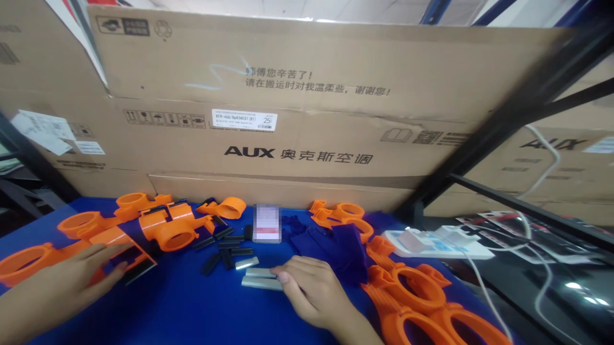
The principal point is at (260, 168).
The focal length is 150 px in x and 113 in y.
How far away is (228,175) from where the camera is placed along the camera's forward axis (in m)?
0.47

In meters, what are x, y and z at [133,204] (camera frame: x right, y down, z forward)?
(-0.389, 0.145, 0.471)

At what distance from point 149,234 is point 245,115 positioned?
433mm

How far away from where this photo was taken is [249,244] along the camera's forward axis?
1.312 feet

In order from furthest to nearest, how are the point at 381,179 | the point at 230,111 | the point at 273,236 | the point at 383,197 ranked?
the point at 383,197
the point at 381,179
the point at 273,236
the point at 230,111

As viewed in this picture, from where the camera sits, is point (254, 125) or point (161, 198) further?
point (161, 198)

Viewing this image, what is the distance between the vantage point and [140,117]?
35.1cm

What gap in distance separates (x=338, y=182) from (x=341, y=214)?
0.442ft

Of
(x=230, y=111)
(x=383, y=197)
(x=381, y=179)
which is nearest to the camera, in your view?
(x=230, y=111)

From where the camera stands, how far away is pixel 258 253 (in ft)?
1.25

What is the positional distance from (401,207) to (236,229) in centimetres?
55.4

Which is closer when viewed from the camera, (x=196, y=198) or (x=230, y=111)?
(x=230, y=111)

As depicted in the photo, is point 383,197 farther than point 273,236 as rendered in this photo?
Yes

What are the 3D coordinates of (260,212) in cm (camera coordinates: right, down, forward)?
(0.2, 17.1, 46.1)

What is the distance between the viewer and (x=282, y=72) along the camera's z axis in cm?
30.0

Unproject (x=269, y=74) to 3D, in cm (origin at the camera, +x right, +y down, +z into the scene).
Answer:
(1.8, -24.6, 30.1)

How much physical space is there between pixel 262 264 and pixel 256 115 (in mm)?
448

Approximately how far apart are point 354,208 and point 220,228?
0.42 meters

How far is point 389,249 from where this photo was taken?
36.8cm

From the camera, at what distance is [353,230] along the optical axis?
0.37 metres

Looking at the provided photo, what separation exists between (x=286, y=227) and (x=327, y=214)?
0.14 m

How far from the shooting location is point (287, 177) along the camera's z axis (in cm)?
46.7

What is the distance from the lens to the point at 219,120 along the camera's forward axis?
0.35m
